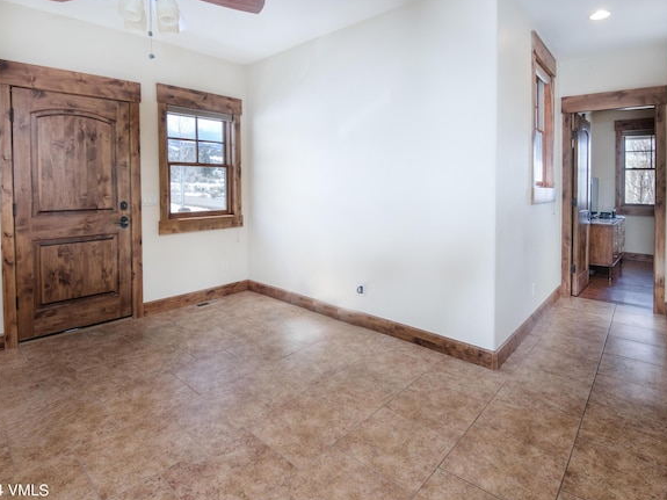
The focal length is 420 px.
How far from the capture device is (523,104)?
352 cm

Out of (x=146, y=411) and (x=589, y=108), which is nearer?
(x=146, y=411)

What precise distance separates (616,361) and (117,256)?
4461mm

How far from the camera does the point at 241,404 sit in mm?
2593

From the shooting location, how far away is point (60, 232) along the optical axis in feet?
12.2

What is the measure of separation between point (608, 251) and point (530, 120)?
3404 mm

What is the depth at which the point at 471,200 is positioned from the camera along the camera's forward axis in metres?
3.15

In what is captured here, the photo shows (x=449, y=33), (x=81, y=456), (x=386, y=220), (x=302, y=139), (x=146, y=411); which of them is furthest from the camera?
(x=302, y=139)

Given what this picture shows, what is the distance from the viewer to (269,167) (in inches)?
194

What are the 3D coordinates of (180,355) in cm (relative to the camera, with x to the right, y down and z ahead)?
(-123, 85, 334)

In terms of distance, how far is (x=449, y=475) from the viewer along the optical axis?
196cm

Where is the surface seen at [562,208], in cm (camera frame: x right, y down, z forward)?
(268, -49, 491)

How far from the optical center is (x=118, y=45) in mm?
3942

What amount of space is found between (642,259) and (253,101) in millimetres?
7108

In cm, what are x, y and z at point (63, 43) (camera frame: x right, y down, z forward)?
(-237, -181, 360)

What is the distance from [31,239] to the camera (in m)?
3.57

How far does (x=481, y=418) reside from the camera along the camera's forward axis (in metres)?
2.44

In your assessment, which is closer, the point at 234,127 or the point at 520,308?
the point at 520,308

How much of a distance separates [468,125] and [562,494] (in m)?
2.36

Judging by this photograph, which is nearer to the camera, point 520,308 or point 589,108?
point 520,308

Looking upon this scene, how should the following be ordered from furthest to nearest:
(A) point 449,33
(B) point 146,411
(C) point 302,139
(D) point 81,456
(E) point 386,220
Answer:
(C) point 302,139 > (E) point 386,220 > (A) point 449,33 > (B) point 146,411 > (D) point 81,456

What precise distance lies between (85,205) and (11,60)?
1275 millimetres

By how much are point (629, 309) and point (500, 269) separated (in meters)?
2.40
